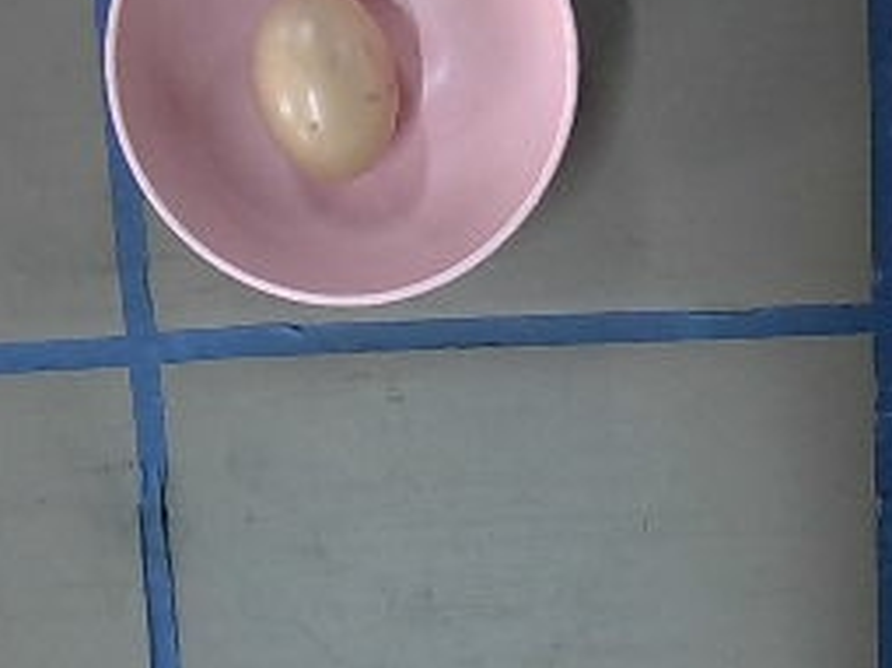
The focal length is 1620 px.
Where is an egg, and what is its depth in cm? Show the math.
Location: (327, 71)
Opposite edges: (262, 17), (390, 146)
Apparent span = sqrt((390 - 262)^2 + (146 - 17)^2) = 182 px
Actual span ≈ 5.3 cm
Distance from the camera = focal length * actual span / apparent span = 1620 * 5.3 / 182 = 47.2 cm
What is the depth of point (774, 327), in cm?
50.9
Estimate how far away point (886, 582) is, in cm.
51.8
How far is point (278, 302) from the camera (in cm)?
51.8
